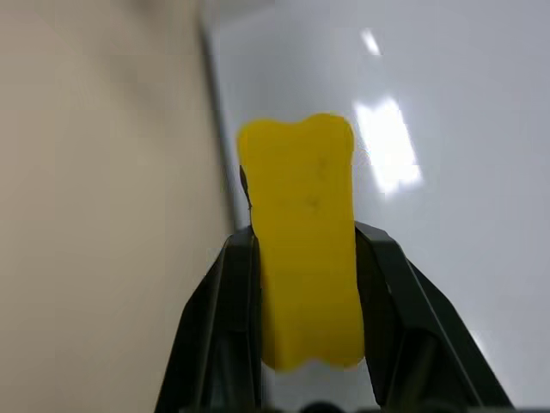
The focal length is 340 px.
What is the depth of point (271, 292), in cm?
8.1
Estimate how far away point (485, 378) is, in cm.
5.7
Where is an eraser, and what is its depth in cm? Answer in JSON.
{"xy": [302, 233], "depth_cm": 8.4}
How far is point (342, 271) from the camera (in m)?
0.082
